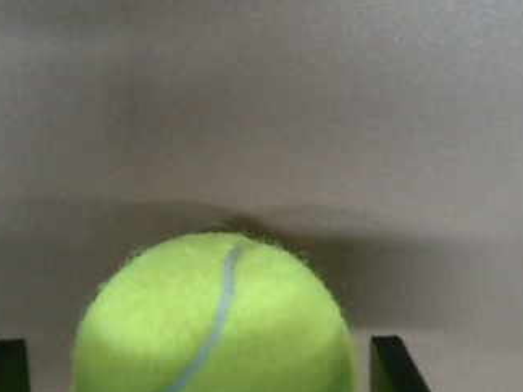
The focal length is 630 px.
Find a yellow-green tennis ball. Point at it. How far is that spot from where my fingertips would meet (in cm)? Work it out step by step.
Where the fingertips would meet: pixel (199, 357), depth: about 16.4 cm
Yellow-green tennis ball: pixel (213, 365), depth: about 12.6 cm
Ahead = object depth - fingertip depth = 12.6 - 16.4 = -3.8 cm
Right of the fingertips: about 0.5 cm
Down from the fingertips: about -1.2 cm
Straight-line distance = sqrt(ahead^2 + right^2 + down^2) = sqrt((-3.8)^2 + 0.5^2 + (-1.2)^2) = 4.0 cm
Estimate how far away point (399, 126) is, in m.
0.16
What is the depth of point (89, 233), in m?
0.18
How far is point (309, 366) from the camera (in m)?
0.13
